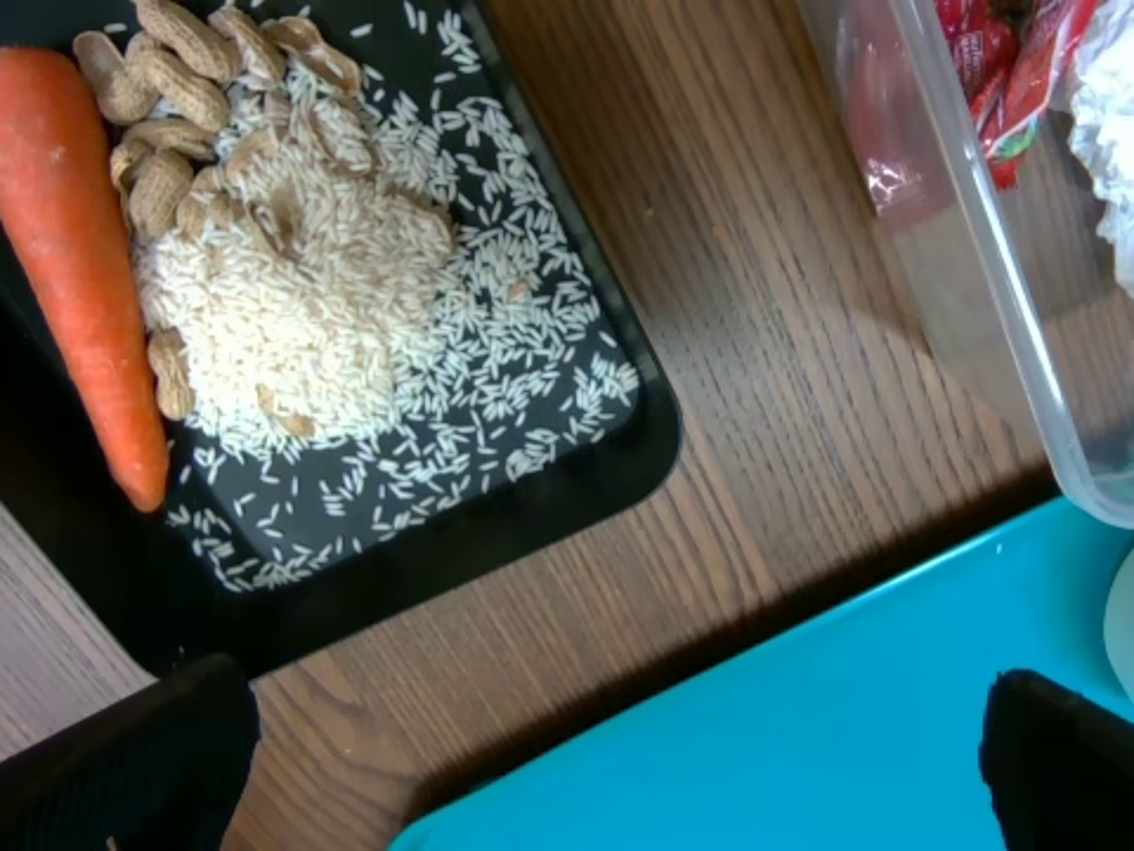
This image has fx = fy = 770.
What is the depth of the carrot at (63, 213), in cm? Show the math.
Real size ≈ 13.3 cm
Edge pixels: (8, 48), (160, 503)
Size in the image = sqrt((160 - 8)^2 + (503 - 48)^2) = 480 px
Distance = focal length * real size / size in the image = 770 * 13.3 / 480 = 21.3 cm
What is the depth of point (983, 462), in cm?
27.1
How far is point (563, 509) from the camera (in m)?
0.254
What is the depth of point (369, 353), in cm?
23.9
